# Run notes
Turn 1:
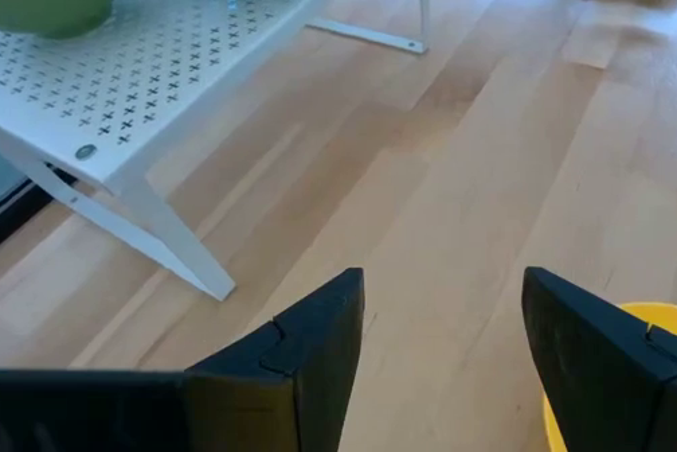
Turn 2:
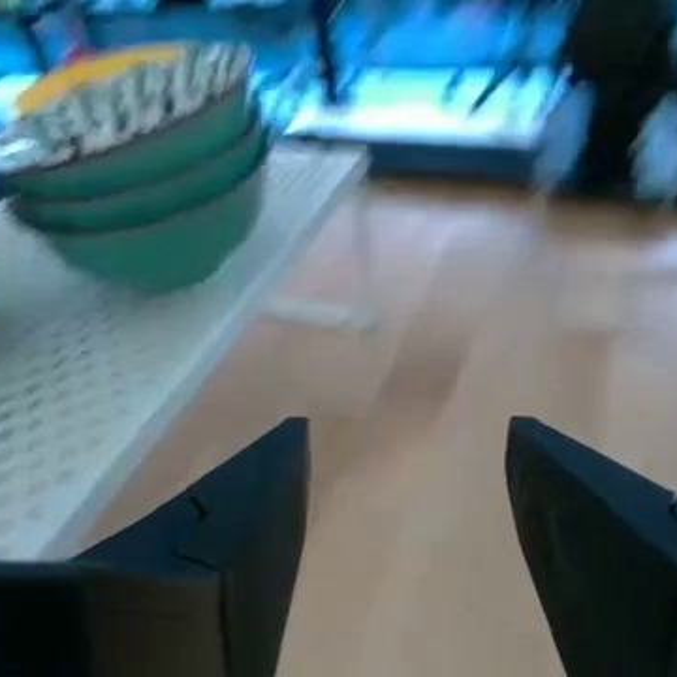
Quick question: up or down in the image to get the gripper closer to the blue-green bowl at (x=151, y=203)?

up

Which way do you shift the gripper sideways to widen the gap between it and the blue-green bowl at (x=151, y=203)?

right

